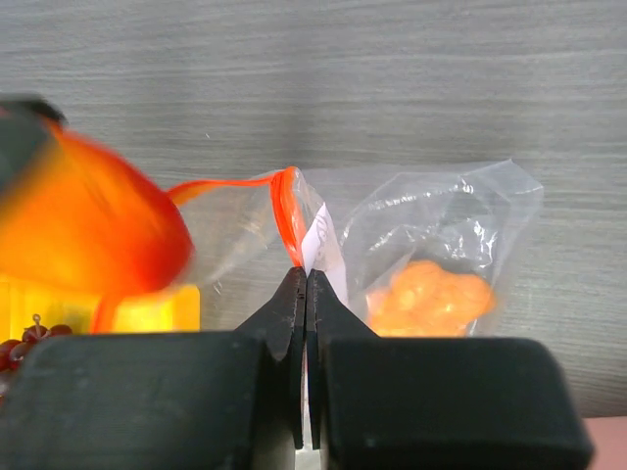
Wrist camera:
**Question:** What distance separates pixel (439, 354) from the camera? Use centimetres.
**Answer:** roughly 3.4 cm

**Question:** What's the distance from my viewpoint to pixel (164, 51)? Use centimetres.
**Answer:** roughly 34.2 cm

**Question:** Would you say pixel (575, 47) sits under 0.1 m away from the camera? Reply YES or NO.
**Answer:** NO

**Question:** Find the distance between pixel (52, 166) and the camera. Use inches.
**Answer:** roughly 4.0 in

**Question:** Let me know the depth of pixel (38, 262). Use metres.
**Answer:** roughly 0.102 m

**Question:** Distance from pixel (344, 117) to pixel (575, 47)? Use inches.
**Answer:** roughly 6.5 in

